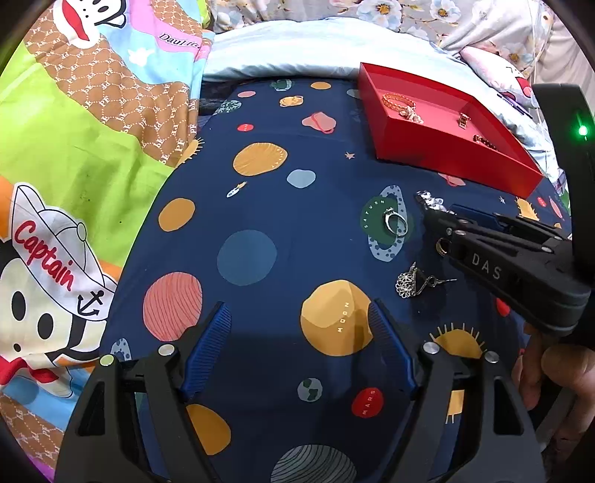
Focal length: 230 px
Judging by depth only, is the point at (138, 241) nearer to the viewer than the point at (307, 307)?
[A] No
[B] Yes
[A] No
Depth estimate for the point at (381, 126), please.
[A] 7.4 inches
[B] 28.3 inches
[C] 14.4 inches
[A] 7.4 inches
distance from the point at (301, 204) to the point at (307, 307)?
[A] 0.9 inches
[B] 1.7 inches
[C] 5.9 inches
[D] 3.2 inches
[D] 3.2 inches
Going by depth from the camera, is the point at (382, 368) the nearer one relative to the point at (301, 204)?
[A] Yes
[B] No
[A] Yes
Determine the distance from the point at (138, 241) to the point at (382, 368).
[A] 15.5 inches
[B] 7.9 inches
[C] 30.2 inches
[B] 7.9 inches
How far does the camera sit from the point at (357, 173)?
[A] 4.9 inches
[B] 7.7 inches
[B] 7.7 inches
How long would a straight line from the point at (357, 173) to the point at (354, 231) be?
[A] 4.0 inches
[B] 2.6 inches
[B] 2.6 inches
